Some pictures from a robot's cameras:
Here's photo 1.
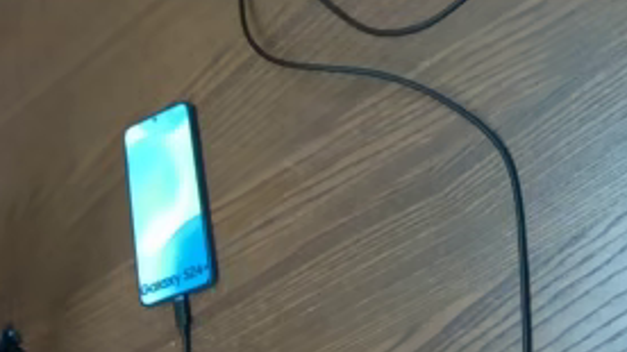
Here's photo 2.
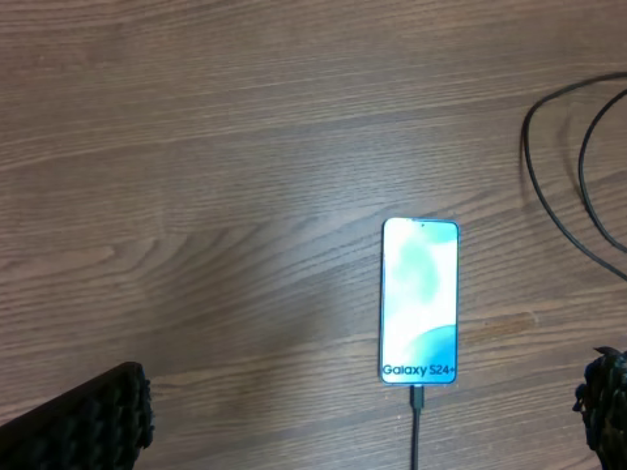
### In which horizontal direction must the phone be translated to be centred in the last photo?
Left

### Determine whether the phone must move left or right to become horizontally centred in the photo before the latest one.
Right

